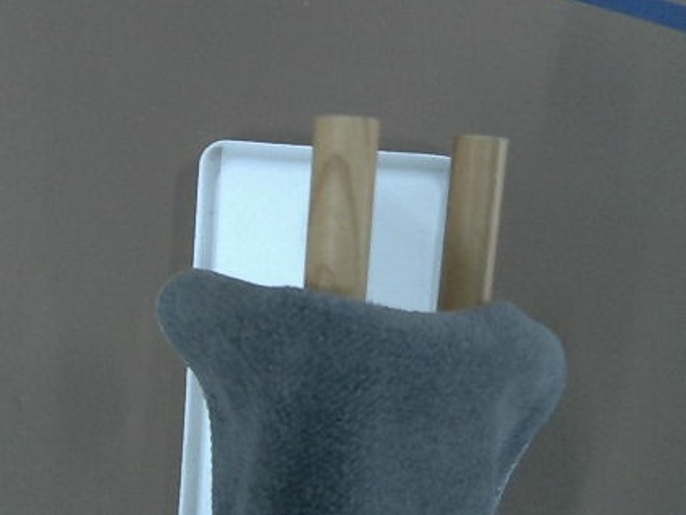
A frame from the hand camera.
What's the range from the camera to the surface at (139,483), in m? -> I'd estimate 0.300 meters.
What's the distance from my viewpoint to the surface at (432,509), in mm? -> Somewhere near 158 millimeters.
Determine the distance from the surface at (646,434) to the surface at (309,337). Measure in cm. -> Approximately 23.5 centimeters.
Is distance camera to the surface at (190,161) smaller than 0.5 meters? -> Yep
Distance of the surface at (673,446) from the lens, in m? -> That's 0.335 meters.
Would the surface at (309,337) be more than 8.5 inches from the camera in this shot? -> Nope
